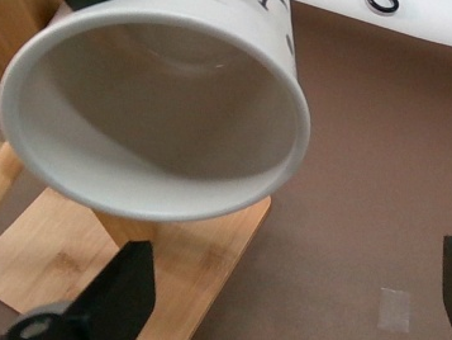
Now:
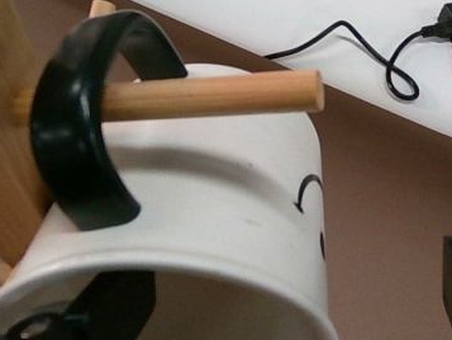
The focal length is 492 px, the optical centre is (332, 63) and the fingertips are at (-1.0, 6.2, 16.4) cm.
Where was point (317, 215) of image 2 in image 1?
[281, 20]
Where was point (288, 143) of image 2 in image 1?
out of view
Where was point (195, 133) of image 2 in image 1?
out of view
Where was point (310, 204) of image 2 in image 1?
[274, 9]
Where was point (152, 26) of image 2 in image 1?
out of view
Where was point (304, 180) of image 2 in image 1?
out of view
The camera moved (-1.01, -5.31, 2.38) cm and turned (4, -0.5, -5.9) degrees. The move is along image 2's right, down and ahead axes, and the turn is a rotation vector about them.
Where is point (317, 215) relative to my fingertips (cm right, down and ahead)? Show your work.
Same point in image 1: (281, 20)
Lens distortion: small
With the camera's turn undone = (281, 20) rotated by (-4, 0.5, 5.9) degrees = (288, 50)
Shift in y = 50 - 215 = -165 px
Pixels from centre = 50 - 63 = -13 px
Depth = (focal length * move down - pixels from centre * move ahead) / shift = (492 * (-5.31) - (-13) * 2.38) / (-165) = (-2612.52 - (-30.94)) / (-165) = -2581.58 / (-165) = 15.6 cm
Right of the camera = (x - centre x) * depth / focal length = (317 - 332) * 15.6 / 492 = -0.5 cm
Down from the camera = (y - centre y) * depth / focal length = (215 - 63) * 15.6 / 492 = 4.8 cm
Offset = (right, down, depth) - fingertips = (-0.5, 4.8, 15.6) - (-1.0, 6.2, 16.4) = (0.5, -1.4, -0.8) cm
Would the fingertips close on that exact spot? maybe
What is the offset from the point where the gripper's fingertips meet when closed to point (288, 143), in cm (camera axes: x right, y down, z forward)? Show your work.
Same point in image 1: out of view, so can't triangulate
Depth: about 16.2 cm
Right of the camera = (x - centre x) * depth / focal length = (288 - 332) * 16.2 / 492 = -1.4 cm
Down from the camera = (y - centre y) * depth / focal length = (143 - 63) * 16.2 / 492 = 2.6 cm
Offset = (right, down, depth) - fingertips = (-1.4, 2.6, 16.2) - (-1.0, 6.2, 16.4) = (-0.4, -3.6, -0.2) cm
Would the fingertips close on that exact spot? no
